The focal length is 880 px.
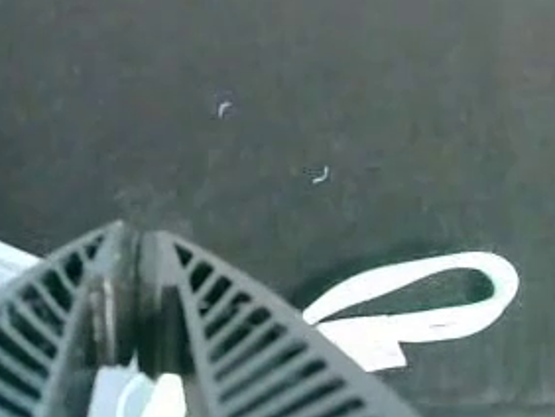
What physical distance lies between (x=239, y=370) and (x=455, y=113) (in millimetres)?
341

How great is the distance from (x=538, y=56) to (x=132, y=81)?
0.653ft

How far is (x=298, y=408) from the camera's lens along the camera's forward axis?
0.326 feet

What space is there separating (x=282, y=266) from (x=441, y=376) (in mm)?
77

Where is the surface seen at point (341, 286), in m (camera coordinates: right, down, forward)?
(0.027, 0.033, 0.385)

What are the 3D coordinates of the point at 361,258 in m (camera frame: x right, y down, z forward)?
(0.036, 0.021, 0.392)

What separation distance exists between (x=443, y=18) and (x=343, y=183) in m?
0.110

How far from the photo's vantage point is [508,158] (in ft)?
1.374

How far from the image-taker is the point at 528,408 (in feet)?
1.217

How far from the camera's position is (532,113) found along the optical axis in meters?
0.431

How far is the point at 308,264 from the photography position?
1.275ft

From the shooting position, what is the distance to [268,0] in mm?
448

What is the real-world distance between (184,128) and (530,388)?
0.184 metres

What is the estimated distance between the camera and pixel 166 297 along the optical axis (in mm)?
124

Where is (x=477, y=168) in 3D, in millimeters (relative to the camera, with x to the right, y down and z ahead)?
(91, -19, 415)

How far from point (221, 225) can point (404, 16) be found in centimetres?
14.8

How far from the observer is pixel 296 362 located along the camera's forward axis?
0.106 m

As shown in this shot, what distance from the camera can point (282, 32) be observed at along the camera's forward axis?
0.440 m
